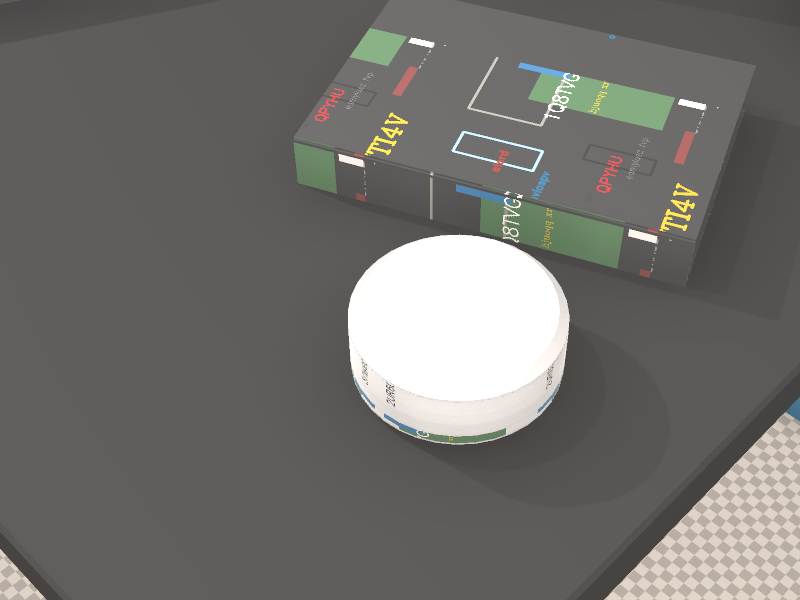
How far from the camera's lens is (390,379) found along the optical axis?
17.93 inches

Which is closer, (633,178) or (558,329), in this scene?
(558,329)

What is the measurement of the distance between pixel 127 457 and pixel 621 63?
0.957 ft

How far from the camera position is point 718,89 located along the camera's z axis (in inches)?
22.48

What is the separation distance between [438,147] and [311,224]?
0.066 metres

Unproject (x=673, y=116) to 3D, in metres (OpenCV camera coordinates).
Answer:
(0.123, -0.082, 0.559)

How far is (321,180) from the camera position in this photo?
566 mm

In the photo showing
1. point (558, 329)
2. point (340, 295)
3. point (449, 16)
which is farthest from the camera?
point (449, 16)

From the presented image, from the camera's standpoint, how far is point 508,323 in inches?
18.43

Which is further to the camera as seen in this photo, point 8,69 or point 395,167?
point 8,69

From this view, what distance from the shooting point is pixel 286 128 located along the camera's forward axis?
601 mm

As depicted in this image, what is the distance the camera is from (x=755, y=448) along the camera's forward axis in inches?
55.10

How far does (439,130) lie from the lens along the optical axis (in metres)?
0.555

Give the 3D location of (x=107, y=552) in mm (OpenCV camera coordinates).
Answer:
(-105, 90, 445)

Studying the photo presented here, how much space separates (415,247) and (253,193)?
0.108m

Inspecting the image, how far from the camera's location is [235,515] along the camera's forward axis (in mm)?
455

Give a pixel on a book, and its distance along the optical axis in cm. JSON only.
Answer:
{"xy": [530, 133], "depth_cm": 55.3}

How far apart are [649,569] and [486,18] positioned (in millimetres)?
836
